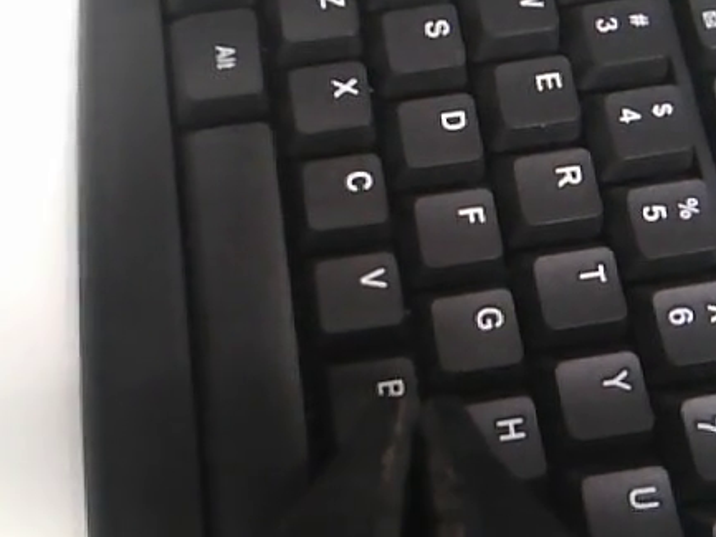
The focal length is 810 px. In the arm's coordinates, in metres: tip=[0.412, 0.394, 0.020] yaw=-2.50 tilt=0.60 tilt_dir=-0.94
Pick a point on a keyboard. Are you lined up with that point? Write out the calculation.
Keyboard: at (518, 162)
Going straight down, the gripper lands at: (412, 496)
Gap right in the picture ≈ 0.019 m
Gap up in the picture ≈ 0.059 m
Picture right, in the arm's axes = (cos(yaw), sin(yaw)) = (cos(-2.50), sin(-2.50)) = (-0.801, -0.598)
Picture up, in the arm's axes = (-sin(yaw), cos(yaw)) = (0.598, -0.801)
Move = gap right · picture right + gap up · picture up = 0.019 · (-0.801, -0.598) + 0.059 · (0.598, -0.801) = (0.020, -0.059) m
Target = tip + move = (0.412, 0.394) + (0.020, -0.059) = (0.432, 0.335) m
Distance to move = √(0.020² + (-0.059)²) = 0.062 m
Lined up (within 0.02 m)? 0.062 ≥ 0.02, so no
